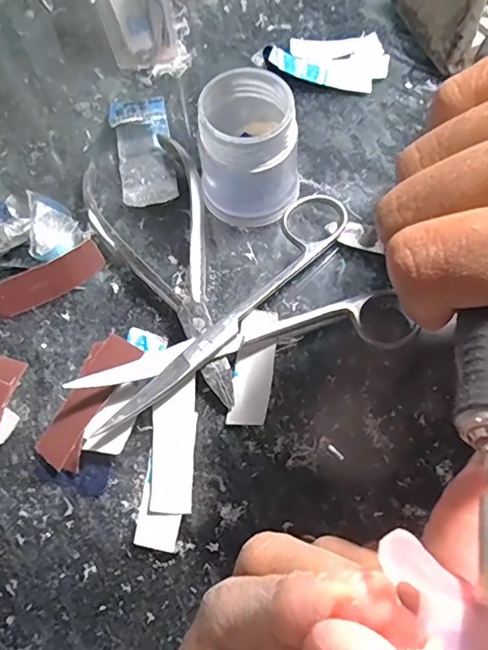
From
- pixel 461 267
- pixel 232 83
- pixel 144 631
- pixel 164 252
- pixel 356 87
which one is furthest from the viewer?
pixel 356 87

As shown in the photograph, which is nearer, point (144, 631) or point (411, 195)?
point (411, 195)

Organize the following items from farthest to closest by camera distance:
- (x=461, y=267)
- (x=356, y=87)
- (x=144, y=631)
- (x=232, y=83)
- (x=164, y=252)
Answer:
(x=356, y=87), (x=164, y=252), (x=232, y=83), (x=144, y=631), (x=461, y=267)

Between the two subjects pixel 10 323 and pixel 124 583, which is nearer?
pixel 124 583

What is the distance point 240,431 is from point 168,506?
0.038 m

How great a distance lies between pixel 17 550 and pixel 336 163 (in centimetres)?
21.1

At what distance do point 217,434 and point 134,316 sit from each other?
0.062m

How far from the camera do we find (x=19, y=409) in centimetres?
20.7

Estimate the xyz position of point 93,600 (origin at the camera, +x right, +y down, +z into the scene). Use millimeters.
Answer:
(-52, 96, 182)

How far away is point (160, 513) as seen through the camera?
0.615ft

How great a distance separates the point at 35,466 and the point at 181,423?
0.058m

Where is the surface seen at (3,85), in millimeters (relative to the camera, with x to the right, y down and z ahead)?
(-126, -125, 273)

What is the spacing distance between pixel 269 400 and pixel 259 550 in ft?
0.284

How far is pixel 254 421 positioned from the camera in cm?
19.9

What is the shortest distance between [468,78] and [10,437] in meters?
0.194

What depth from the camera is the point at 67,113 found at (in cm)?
26.5

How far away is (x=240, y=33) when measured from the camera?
282 millimetres

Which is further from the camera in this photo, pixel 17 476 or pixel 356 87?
pixel 356 87

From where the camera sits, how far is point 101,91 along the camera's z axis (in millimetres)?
270

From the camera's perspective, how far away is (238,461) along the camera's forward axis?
198 mm

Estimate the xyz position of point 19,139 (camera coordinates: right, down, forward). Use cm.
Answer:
(-11.1, -9.2, 25.9)

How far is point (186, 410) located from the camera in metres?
0.203

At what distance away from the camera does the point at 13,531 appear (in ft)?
0.624
